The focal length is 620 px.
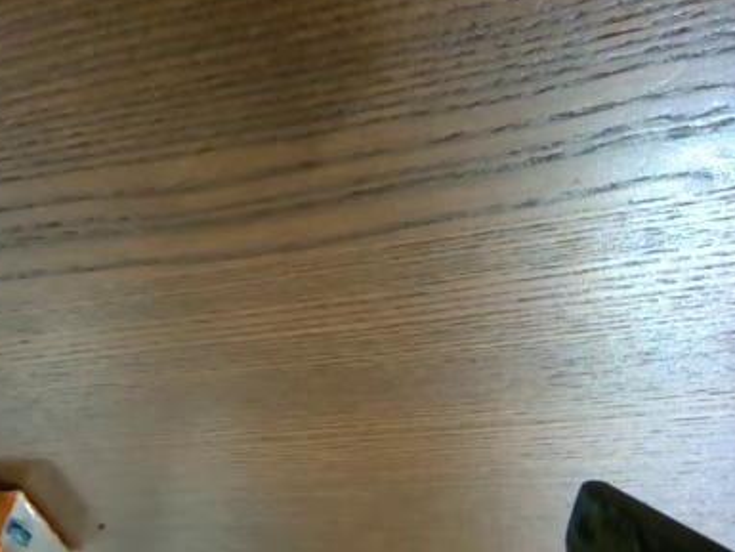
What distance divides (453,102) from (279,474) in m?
0.137

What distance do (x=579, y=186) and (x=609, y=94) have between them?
20 millimetres

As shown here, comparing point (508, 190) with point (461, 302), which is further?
point (461, 302)

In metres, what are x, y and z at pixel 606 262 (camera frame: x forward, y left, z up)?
(0.149, -0.053, 0.003)

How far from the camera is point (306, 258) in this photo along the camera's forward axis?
0.148 m

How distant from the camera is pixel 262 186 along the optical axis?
0.135 m

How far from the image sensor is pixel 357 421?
186 millimetres

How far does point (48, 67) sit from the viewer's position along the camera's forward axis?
0.117 metres

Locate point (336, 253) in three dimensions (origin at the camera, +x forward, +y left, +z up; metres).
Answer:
(0.147, 0.008, 0.005)

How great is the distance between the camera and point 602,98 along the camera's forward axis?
124 millimetres

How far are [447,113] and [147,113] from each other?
61 millimetres

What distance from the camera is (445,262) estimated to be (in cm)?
14.9

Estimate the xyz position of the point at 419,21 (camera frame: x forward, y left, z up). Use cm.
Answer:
(11.4, -0.9, 4.6)

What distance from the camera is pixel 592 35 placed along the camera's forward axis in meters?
0.117

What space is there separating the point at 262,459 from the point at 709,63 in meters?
0.157

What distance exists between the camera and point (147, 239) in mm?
144

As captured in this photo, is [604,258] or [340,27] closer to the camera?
[340,27]

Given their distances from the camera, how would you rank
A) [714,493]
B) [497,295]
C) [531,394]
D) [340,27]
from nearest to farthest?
1. [340,27]
2. [497,295]
3. [531,394]
4. [714,493]

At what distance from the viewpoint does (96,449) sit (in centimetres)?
19.9

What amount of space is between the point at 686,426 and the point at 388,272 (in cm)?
9.9

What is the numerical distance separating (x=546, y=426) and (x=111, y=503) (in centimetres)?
15.6

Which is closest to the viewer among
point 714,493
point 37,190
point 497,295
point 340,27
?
point 340,27
